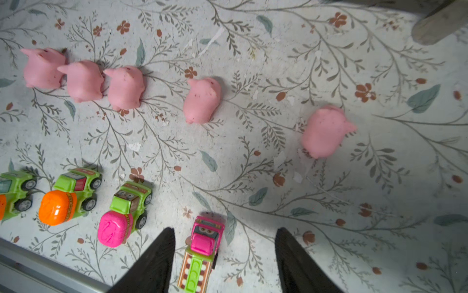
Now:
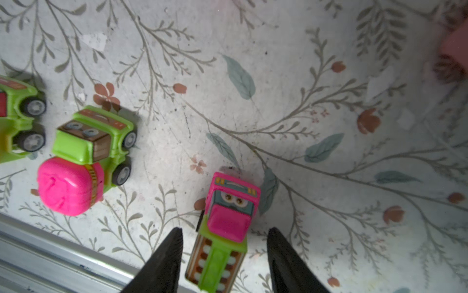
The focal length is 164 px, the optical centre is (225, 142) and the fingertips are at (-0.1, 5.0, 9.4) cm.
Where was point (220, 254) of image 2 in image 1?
[196, 263]
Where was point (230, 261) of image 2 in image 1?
[202, 268]
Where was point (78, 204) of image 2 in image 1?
[118, 238]
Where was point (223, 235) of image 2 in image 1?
[198, 251]
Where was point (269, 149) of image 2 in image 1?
[228, 199]
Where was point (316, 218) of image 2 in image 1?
[263, 244]
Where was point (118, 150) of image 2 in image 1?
[141, 206]
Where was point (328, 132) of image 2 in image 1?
[259, 187]
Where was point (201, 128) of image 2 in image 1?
[189, 189]
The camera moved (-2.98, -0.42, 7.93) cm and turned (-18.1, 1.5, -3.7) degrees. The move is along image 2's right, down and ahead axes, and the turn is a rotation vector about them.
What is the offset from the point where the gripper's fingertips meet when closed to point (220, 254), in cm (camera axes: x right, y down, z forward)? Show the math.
In image 1: (196, 263)
Lens distortion: small
Without the rotation = (196, 263) rotated by (18.1, -1.5, 3.7) degrees = (191, 195)
Shift in y = 195 - 254 = -59 px
Pixels from centre = 195 - 142 = 53 px
Depth = (focal length · move down - pixels from centre · move ahead) / shift = (164 · (-0.42) - 53 · 7.93) / (-59) = (-68.88 - 420.29) / (-59) = -489.17 / (-59) = 8.3 cm
Right of the camera ≈ -0.3 cm
Down from the camera ≈ 5.3 cm
Offset = (right, down, depth) - fingertips = (-0.3, 5.3, 8.3) - (-0.1, 5.0, 9.4) = (-0.2, 0.3, -1.1) cm
Between the fingers? yes
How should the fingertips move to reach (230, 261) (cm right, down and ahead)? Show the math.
In image 1: (202, 268)
Lens distortion: small
Without the rotation = (202, 268) rotated by (18.1, -1.5, 3.7) degrees = (196, 199)
Shift in y = 199 - 261 = -62 px
Pixels from centre = 199 - 142 = 57 px
Depth = (focal length · move down - pixels from centre · move ahead) / shift = (164 · (-0.42) - 57 · 7.93) / (-62) = (-68.88 - 452.01) / (-62) = -520.89 / (-62) = 8.4 cm
Right of the camera ≈ 0.2 cm
Down from the camera ≈ 5.7 cm
Offset = (right, down, depth) - fingertips = (0.2, 5.7, 8.4) - (-0.1, 5.0, 9.4) = (0.3, 0.7, -1.0) cm
Between the fingers? yes
